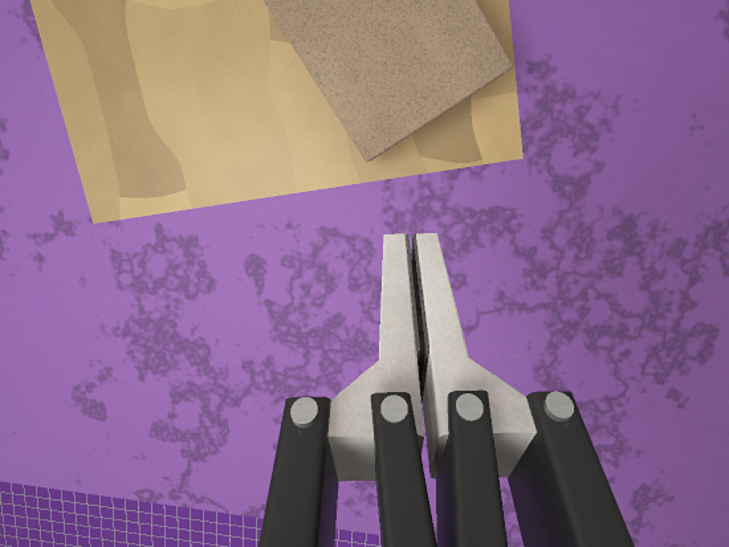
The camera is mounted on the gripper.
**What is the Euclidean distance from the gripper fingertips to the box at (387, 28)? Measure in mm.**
170mm

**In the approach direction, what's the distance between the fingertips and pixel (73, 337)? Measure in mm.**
108mm

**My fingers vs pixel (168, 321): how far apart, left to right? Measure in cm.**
left by 16.2cm

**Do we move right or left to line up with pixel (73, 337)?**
left

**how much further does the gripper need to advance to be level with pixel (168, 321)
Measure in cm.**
11.0cm

